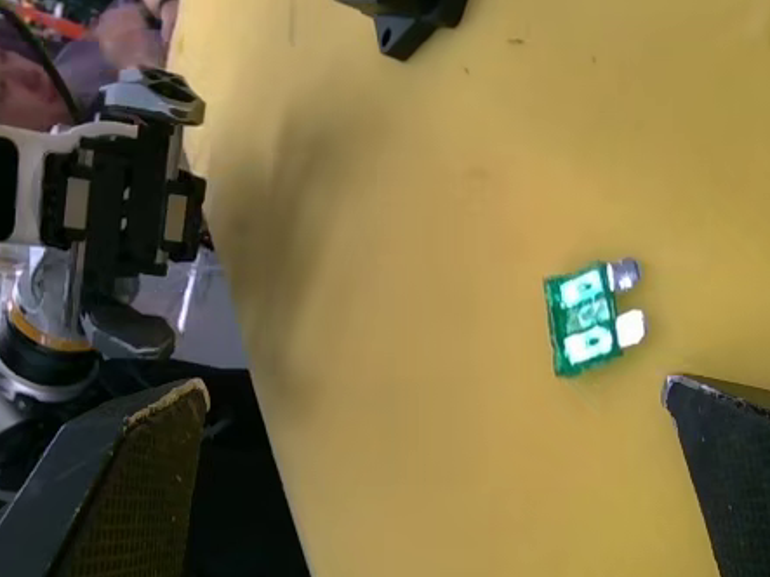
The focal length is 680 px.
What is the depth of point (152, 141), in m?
0.265
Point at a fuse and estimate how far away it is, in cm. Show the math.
Pixel: (591, 334)
Endpoints: (590, 267), (603, 364)
Apparent span = √((603 - 590)² + (364 - 267)²) = 98 px
Actual span ≈ 1.9 cm
Depth = focal length × actual span / apparent span = 680 × 1.9 / 98 = 13.2 cm
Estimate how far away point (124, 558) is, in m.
0.070
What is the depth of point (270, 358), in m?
0.268
